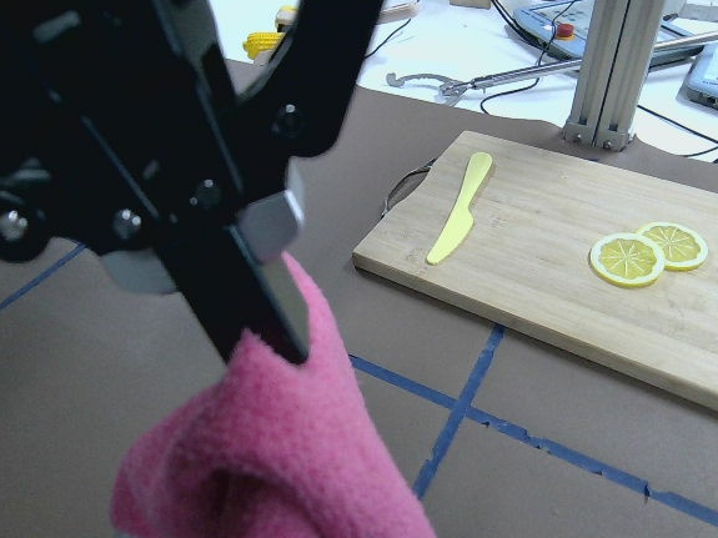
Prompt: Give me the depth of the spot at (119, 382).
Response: 446 mm

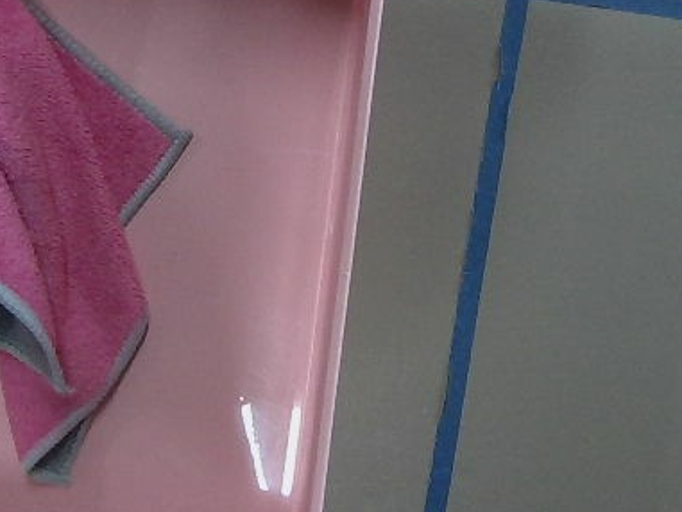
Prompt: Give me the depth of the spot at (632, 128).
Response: 386 mm

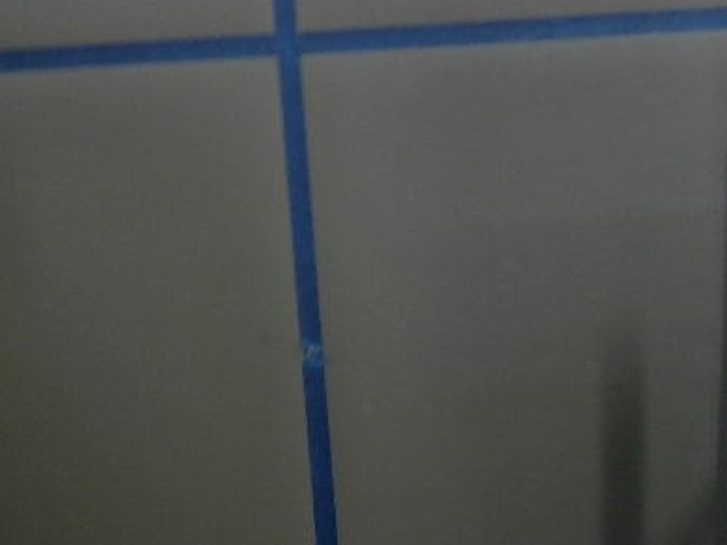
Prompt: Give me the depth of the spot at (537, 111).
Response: 375 mm

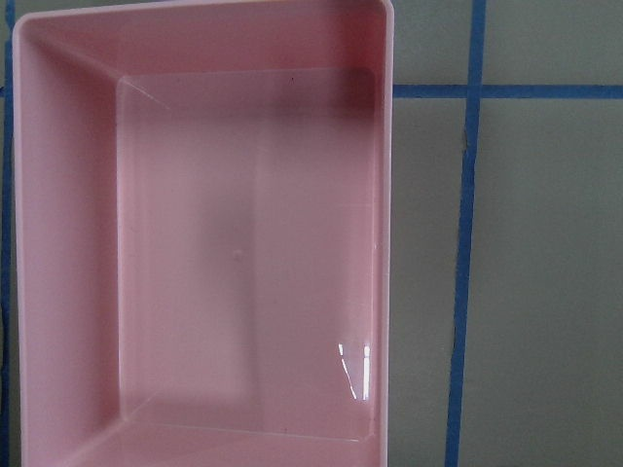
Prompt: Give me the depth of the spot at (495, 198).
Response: 350 mm

